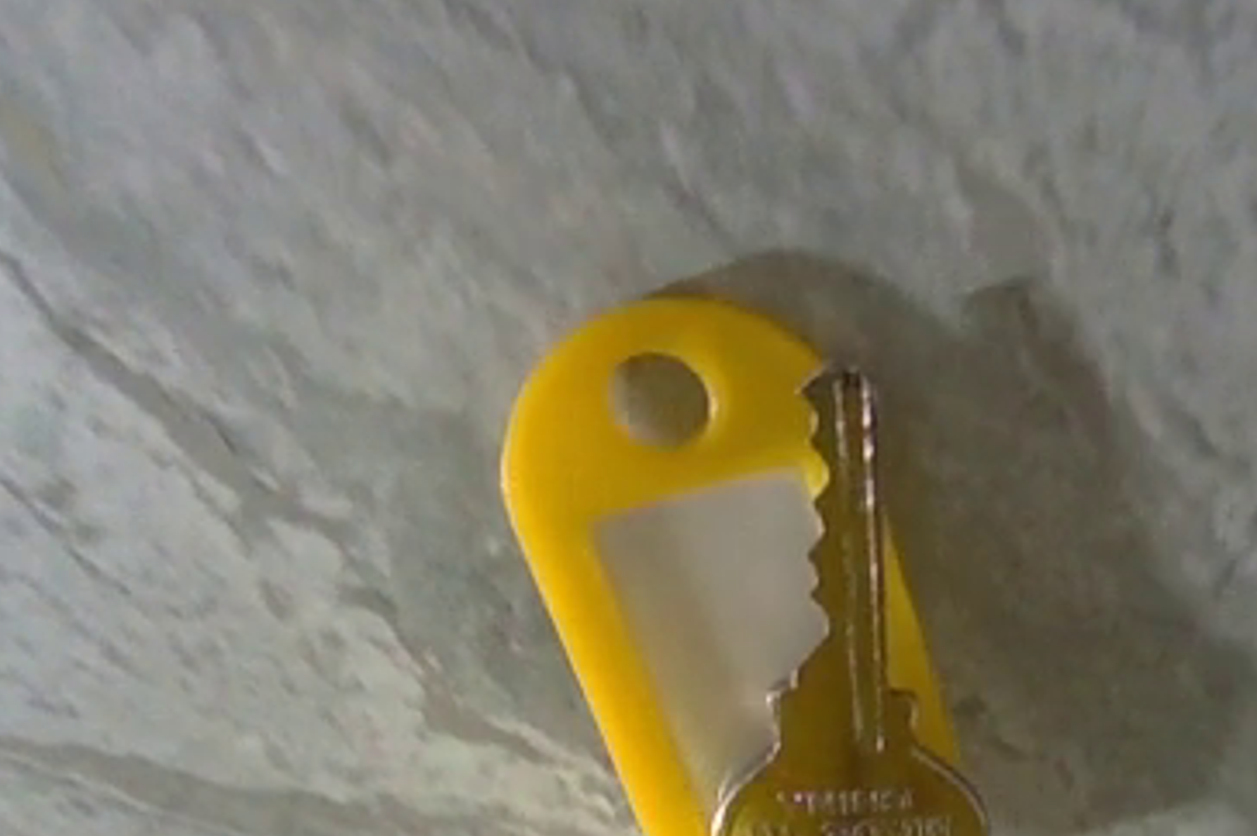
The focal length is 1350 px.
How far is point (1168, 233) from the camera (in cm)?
7.4
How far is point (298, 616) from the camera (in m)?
0.095
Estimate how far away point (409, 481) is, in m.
0.088
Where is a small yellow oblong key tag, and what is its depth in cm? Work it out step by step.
Position in the image: (664, 471)
Edge pixels: (557, 625), (823, 625)
Apparent span = 823 - 557 = 266 px
Physical span: about 1.7 cm
Distance = focal length * physical span / apparent span = 1350 * 1.7 / 266 = 8.6 cm
